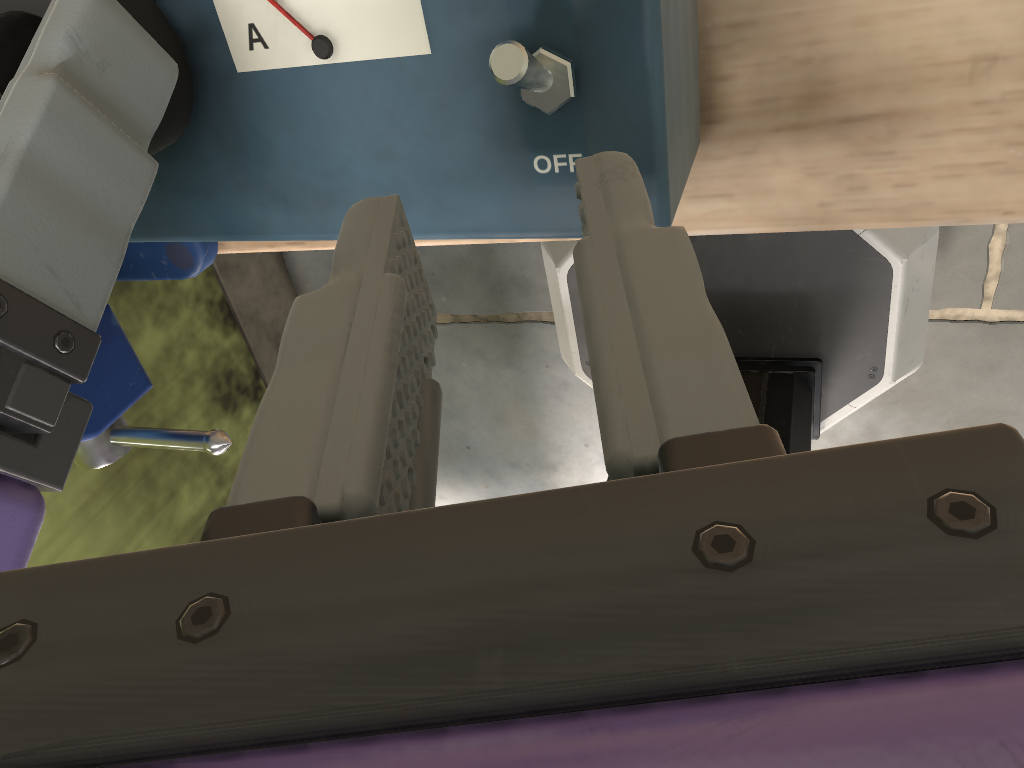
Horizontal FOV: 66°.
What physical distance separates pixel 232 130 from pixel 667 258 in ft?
0.565

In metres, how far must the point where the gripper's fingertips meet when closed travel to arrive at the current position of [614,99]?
0.066

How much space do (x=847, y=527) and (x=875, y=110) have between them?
222 millimetres

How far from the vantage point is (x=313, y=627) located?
6.3cm

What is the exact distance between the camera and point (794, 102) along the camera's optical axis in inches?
9.73

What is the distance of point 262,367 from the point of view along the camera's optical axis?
146.2 cm

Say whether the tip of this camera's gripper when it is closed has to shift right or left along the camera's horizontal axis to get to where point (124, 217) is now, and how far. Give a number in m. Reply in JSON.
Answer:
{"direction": "left", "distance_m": 0.082}

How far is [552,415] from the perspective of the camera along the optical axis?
154.0 centimetres

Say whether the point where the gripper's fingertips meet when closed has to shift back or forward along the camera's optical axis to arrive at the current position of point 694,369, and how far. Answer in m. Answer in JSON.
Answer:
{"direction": "back", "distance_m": 0.060}

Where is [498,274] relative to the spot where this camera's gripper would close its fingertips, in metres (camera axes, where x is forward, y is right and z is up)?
(1.232, -0.022, 0.165)

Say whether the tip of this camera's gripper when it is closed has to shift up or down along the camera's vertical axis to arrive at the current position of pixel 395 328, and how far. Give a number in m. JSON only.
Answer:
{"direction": "down", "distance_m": 0.019}

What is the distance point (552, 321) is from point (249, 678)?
1362 millimetres

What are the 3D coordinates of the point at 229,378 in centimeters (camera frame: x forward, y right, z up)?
(138.3, -49.6, 1.0)

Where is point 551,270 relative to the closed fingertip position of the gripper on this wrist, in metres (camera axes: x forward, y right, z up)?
(0.939, 0.057, 0.130)

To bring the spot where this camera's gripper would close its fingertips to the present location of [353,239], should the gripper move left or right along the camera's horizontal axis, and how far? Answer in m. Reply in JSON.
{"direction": "left", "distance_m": 0.024}

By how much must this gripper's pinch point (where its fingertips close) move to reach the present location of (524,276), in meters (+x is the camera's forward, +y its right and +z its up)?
(1.218, 0.024, 0.159)

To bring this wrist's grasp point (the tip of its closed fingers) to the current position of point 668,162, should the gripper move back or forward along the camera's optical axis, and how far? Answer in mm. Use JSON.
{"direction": "forward", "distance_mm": 52}

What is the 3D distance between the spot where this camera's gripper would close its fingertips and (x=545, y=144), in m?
0.066

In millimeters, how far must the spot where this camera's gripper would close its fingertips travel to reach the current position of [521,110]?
67

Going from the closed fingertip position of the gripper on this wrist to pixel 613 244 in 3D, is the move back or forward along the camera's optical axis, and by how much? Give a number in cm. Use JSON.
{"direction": "back", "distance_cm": 3.5}
